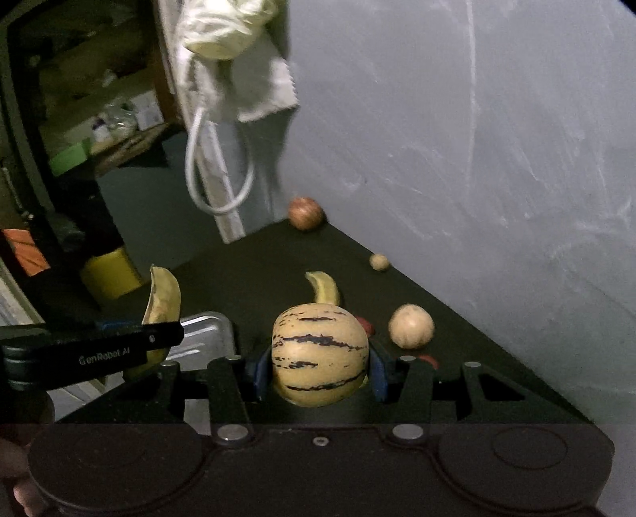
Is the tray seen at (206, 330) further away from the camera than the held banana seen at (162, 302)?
yes
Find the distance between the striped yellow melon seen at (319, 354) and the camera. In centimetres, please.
I'd estimate 11.2 cm.
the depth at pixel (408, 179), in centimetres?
Pixel (408, 179) sits about 36.0 cm away.
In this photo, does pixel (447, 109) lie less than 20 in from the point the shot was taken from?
yes
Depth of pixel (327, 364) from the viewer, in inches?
About 4.4 in.
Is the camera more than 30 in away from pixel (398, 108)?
no
